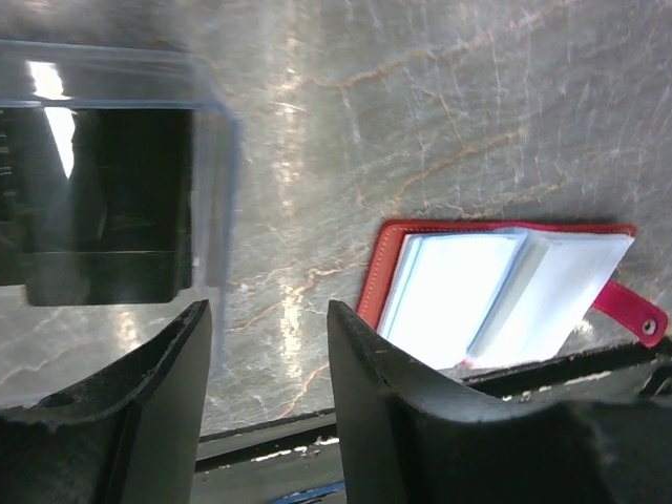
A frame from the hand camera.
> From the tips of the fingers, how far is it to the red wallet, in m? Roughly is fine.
0.24m
